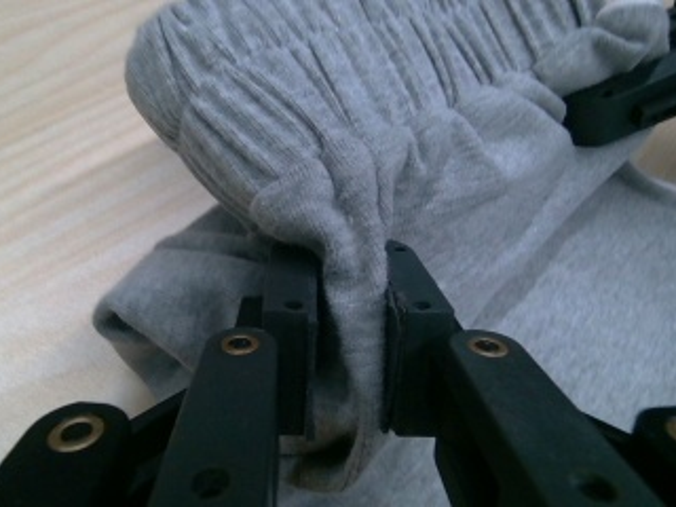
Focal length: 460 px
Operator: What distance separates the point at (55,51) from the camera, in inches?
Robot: 7 in.
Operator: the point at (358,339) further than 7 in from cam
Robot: No.
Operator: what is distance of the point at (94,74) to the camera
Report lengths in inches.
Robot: 7 in.
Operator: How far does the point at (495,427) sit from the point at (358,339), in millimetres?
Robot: 33 mm.
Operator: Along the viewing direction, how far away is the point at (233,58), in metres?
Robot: 0.10 m.
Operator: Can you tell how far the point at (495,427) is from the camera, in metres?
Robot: 0.06 m.
